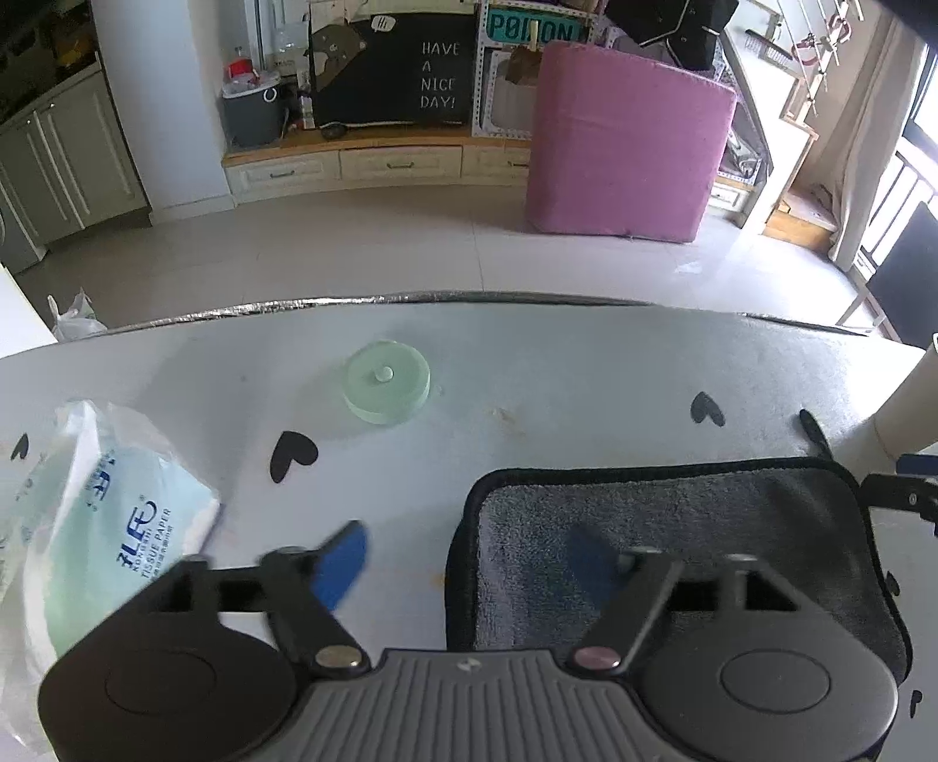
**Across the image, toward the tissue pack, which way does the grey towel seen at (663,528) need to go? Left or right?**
left

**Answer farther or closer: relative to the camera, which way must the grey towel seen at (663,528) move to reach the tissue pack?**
closer

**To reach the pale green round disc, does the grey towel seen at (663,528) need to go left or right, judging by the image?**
left

